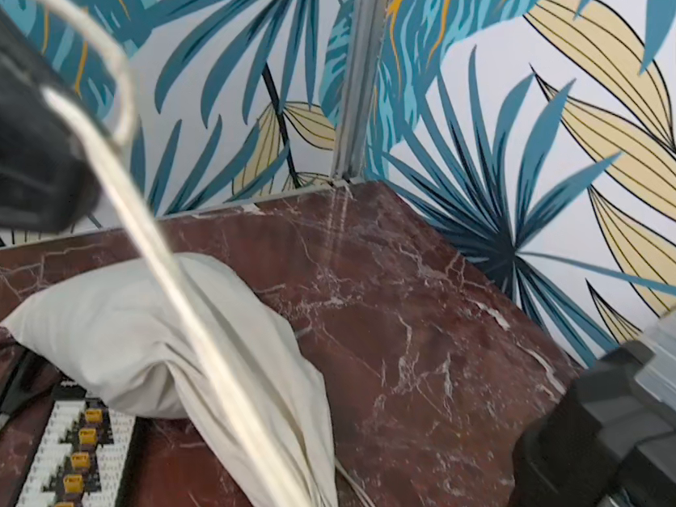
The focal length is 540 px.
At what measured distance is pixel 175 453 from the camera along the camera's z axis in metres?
0.433

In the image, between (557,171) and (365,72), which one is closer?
(557,171)

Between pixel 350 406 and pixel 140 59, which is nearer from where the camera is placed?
pixel 350 406

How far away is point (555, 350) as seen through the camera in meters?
0.576

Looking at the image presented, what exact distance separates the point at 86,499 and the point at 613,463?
0.334 metres

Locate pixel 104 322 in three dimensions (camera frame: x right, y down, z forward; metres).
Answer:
(-0.153, 0.043, 0.385)

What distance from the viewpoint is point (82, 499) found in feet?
1.257

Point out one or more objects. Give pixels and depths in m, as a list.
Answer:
- connector board (67,482): 0.385 m

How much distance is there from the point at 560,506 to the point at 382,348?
0.834ft

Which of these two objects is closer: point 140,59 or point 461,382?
point 461,382

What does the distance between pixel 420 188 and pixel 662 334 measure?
1.433 feet

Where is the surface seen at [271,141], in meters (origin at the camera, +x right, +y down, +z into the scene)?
(-0.087, -0.144, 0.773)

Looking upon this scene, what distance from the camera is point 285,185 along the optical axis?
0.828 meters

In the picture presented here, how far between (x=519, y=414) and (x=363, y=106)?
463mm

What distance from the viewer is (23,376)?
1.503ft

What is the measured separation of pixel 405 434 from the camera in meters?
0.470

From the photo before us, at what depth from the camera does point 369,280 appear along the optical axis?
0.625 metres

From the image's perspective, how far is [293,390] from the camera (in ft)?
1.273
